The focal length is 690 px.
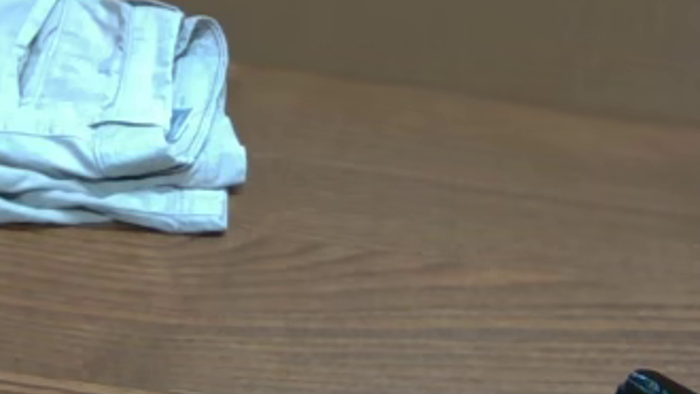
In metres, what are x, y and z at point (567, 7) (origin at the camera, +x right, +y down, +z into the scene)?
(0.180, -0.159, 0.583)

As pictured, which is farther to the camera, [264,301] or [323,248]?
[323,248]

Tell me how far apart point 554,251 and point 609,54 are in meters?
0.248

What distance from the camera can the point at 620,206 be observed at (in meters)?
0.508

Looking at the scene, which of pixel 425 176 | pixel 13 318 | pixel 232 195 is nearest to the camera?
pixel 13 318

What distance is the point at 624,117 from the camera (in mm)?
644

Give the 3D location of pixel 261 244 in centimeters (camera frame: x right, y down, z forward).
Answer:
(-5.1, 2.7, 39.4)

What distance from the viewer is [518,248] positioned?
1.446 feet

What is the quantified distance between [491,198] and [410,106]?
0.133 meters

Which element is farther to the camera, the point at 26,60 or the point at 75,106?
the point at 26,60

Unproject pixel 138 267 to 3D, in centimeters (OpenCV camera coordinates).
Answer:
(-11.1, 3.7, 35.8)

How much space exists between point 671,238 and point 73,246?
1.258 feet

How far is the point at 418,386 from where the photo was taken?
329 millimetres

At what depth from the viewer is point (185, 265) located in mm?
367

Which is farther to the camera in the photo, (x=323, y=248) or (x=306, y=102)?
(x=306, y=102)

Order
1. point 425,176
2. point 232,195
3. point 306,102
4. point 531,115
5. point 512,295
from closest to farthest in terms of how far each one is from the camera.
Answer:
point 512,295 < point 232,195 < point 425,176 < point 306,102 < point 531,115

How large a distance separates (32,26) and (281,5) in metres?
0.201

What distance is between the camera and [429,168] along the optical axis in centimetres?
50.3

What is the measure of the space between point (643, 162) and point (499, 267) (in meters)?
0.225

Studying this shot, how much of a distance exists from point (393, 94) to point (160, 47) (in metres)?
0.215

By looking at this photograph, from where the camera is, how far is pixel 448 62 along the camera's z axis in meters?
0.610

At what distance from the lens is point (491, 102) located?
0.621 m

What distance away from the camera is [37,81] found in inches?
17.54
